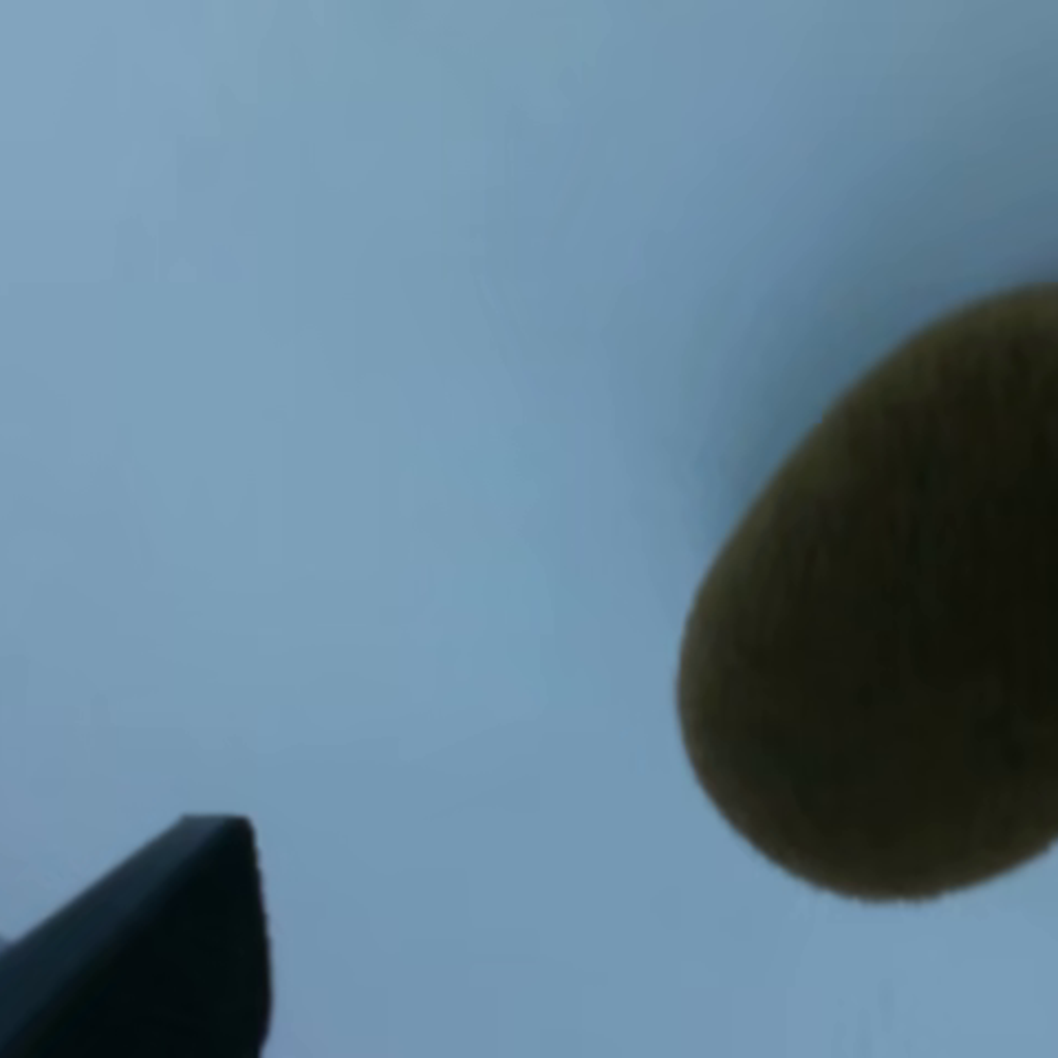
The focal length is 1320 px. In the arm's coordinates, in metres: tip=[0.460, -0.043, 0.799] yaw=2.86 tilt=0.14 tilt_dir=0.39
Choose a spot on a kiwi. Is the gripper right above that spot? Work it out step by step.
Kiwi: at (986, 589)
Where the gripper would land: (749, 673)
Gap right in the image ≈ 0.025 m
Gap up in the image ≈ 0.012 m
Image right, in the arm's axes = (cos(yaw), sin(yaw)) = (cos(2.86), sin(2.86)) = (-0.961, 0.278)
Image up, in the arm's axes = (-sin(yaw), cos(yaw)) = (-0.278, -0.961)
Move = gap right * image right + gap up * image up = 0.025 * (-0.961, 0.278) + 0.012 * (-0.278, -0.961) = (-0.027, -0.005) m
Target = tip + move = (0.460, -0.043) + (-0.027, -0.005) = (0.433, -0.048) m
Distance to move = sqrt((-0.027)^2 + (-0.005)^2) = 0.027 m
Lined up (within 0.02 m)? 0.027 >= 0.02, so no
